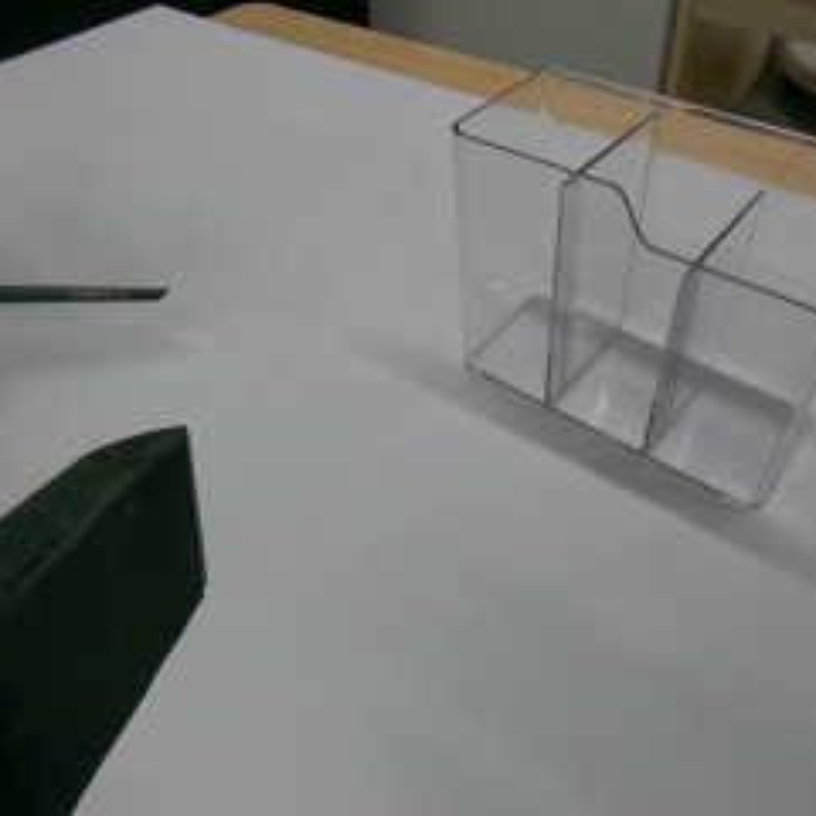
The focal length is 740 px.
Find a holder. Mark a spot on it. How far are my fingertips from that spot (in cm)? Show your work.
Where the fingertips would meet: pixel (529, 450), depth ≈ 11.2 cm
Holder: pixel (681, 229), depth ≈ 26.3 cm
Ahead = object depth − fingertip depth = 26.3 − 11.2 = 15.1 cm
Right of the fingertips ≈ 6.6 cm
Down from the fingertips ≈ -7.0 cm
Total distance = √(ahead² + right² + down²) = √(15.1² + 6.6² + (-7.0)²) = 17.9 cm
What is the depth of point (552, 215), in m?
0.223
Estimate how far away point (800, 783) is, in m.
0.189
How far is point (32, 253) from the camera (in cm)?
36.5
